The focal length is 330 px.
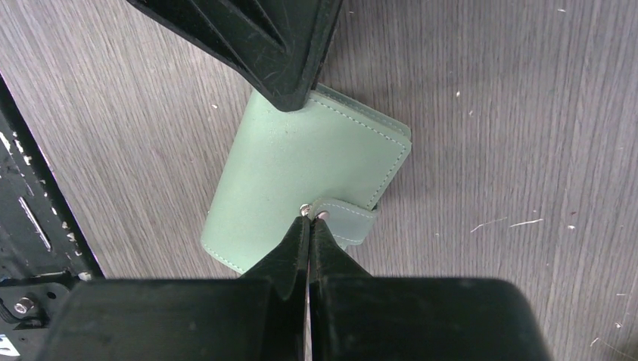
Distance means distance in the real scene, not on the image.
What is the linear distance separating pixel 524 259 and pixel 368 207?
4.34 inches

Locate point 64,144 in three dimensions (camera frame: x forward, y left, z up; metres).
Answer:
(0.178, 0.141, 0.020)

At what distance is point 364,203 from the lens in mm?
153

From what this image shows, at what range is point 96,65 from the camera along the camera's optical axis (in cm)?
16.0

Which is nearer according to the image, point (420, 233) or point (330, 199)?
point (330, 199)

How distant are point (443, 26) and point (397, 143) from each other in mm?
57

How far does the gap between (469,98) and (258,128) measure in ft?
0.331

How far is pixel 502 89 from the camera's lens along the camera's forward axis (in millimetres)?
155

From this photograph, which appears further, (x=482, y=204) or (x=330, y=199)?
(x=482, y=204)

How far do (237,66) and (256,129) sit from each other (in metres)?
0.033

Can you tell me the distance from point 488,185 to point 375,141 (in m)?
0.076

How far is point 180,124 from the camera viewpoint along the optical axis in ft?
0.559

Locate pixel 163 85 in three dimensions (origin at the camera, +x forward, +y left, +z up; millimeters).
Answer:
(162, 78, 47)

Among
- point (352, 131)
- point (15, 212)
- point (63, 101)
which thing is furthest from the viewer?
point (15, 212)

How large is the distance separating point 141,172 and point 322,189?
10.7cm

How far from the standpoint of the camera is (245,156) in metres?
0.151

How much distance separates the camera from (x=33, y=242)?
20.6 centimetres

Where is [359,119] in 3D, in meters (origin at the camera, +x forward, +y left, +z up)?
(0.139, -0.017, 0.026)

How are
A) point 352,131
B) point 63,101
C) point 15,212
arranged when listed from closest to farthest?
point 352,131 < point 63,101 < point 15,212

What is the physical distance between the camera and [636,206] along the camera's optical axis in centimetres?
17.5

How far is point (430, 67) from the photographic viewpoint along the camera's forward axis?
15.3 cm

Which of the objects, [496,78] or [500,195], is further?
[500,195]

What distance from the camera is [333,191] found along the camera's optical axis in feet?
0.497
